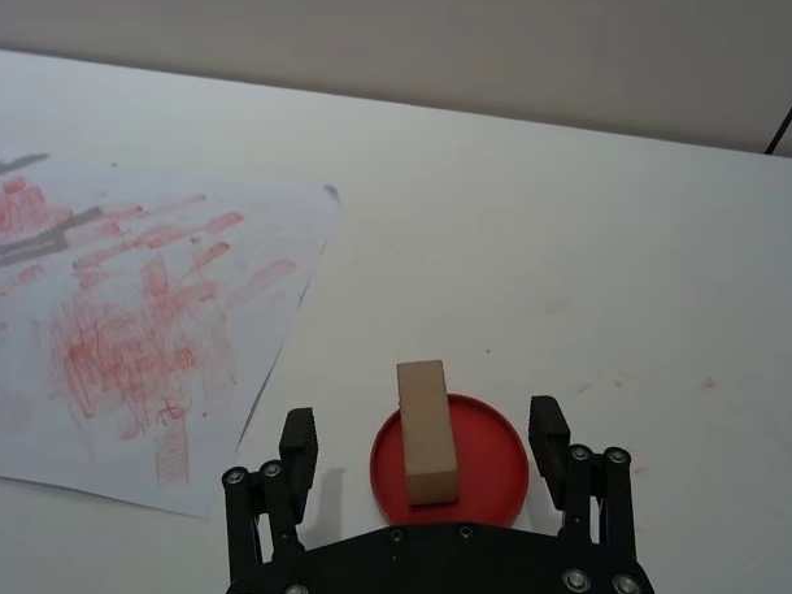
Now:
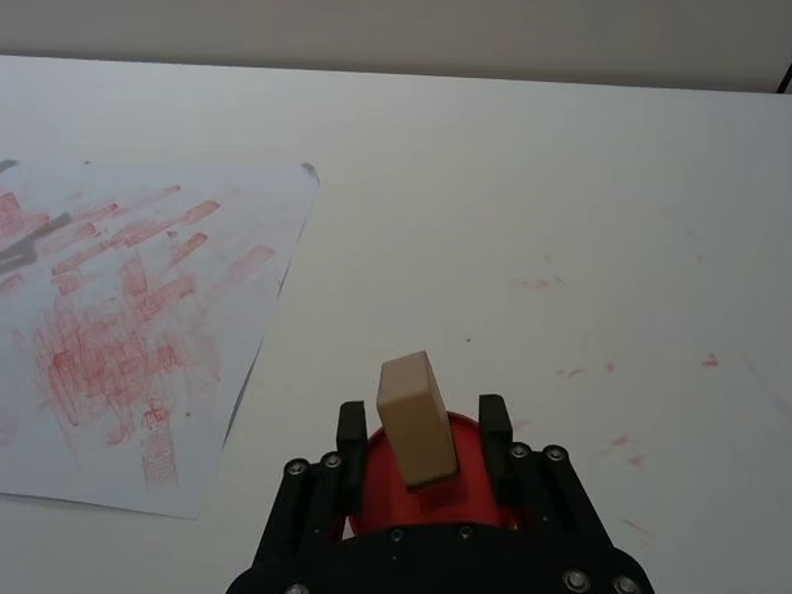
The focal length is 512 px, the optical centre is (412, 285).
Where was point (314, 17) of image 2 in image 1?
[344, 50]
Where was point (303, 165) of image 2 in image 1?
[325, 187]
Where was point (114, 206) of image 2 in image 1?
[139, 208]
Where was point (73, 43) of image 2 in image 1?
[106, 52]
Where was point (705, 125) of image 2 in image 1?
[703, 181]
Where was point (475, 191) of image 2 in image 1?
[490, 224]
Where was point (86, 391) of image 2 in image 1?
[101, 385]
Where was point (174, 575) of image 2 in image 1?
[183, 571]
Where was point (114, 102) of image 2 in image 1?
[144, 110]
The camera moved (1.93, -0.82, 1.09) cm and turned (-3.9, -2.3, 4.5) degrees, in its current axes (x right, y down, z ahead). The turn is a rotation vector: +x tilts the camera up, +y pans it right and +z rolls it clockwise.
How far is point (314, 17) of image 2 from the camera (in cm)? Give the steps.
Match in image 1: (344, 50)
Lens distortion: small
With the camera's turn undone = (344, 50) rotated by (3.9, 2.3, -4.5) degrees = (343, 13)
Shift in x = 343 - 314 = 29 px
Pixels from centre = 343 - 412 = -69 px
Depth = (focal length × move right - pixels from centre × move ahead) / shift = (512 × 1.93 - (-69) × 1.09) / 29 = (988.16 - (-75.21)) / 29 = 1063.37 / 29 = 36.7 cm
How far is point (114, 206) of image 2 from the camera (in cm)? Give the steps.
Match in image 1: (139, 208)
Lens distortion: small
With the camera's turn undone = (139, 208) rotated by (3.9, 2.3, -4.5) degrees = (156, 195)
Shift in x = 156 - 114 = 42 px
Pixels from centre = 156 - 412 = -256 px
Depth = (focal length × move right - pixels from centre × move ahead) / shift = (512 × 1.93 - (-256) × 1.09) / 42 = (988.16 - (-279.04)) / 42 = 1267.2 / 42 = 30.2 cm
